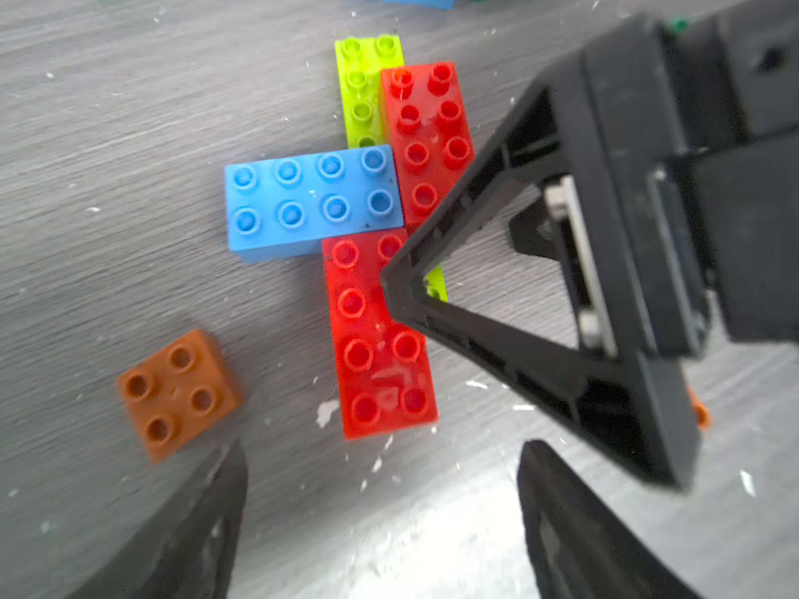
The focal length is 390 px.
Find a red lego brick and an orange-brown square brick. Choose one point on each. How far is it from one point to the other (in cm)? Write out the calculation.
Red lego brick: pixel (385, 380), depth ≈ 13.3 cm
Orange-brown square brick: pixel (179, 392), depth ≈ 14.1 cm
Offset in the image plane ≈ 7.4 cm
Depth offset = 14.1 − 13.3 = 0.8 cm
Total distance = √(offset in the image plane² + depth offset²) = √(7.4² + 0.8²) = 7.4 cm
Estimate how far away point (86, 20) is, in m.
0.197
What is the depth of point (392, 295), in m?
0.126
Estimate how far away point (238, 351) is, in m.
0.165
